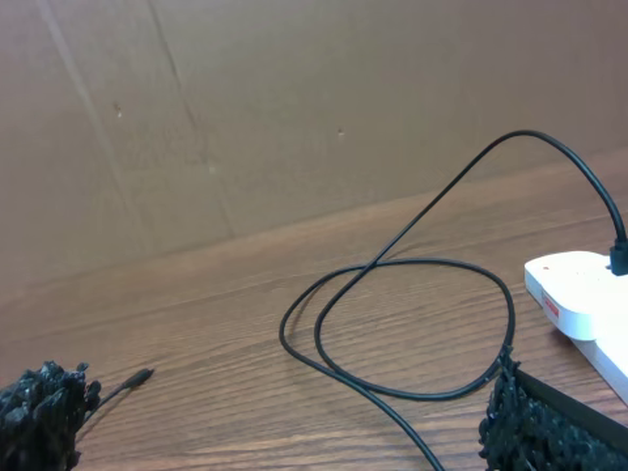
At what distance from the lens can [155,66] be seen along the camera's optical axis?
55.5cm

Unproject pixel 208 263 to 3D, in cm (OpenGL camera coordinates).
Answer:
(-15.1, -4.0, -59.8)

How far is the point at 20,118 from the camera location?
1.913 ft

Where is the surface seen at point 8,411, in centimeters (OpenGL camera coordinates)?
(-5.1, -3.0, -6.8)

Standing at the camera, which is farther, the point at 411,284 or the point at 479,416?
the point at 411,284

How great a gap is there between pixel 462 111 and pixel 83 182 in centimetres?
55.8

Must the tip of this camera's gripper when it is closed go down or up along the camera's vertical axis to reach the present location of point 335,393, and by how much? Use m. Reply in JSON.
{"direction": "down", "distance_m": 0.089}

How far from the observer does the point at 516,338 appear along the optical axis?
33.9cm

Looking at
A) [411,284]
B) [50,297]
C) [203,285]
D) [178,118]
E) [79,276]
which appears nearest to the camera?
[411,284]

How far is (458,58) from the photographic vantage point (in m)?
0.55

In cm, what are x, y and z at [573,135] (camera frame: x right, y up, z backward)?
(35.1, 13.6, -59.2)

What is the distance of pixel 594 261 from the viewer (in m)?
0.32

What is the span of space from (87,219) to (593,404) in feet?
2.18

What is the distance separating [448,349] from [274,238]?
1.070ft

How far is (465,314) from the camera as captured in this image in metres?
0.38

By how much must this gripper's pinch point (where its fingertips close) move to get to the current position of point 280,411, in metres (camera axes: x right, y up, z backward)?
(-0.021, -0.103, -0.235)

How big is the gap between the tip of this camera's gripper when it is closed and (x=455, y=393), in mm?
247

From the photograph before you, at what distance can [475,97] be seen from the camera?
0.57 meters

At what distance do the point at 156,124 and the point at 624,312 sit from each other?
1.840 ft

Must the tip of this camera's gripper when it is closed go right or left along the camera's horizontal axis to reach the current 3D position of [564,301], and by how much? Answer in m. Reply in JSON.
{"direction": "right", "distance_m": 0.171}

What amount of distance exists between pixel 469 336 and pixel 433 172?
1.037ft

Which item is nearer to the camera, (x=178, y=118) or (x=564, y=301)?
(x=564, y=301)

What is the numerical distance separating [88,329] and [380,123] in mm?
467

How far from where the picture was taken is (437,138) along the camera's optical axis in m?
0.59

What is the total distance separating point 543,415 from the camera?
0.260 feet

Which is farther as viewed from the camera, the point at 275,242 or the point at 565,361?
the point at 275,242

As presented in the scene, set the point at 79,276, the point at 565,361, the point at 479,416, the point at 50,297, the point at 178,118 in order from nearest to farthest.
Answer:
the point at 479,416, the point at 565,361, the point at 178,118, the point at 50,297, the point at 79,276
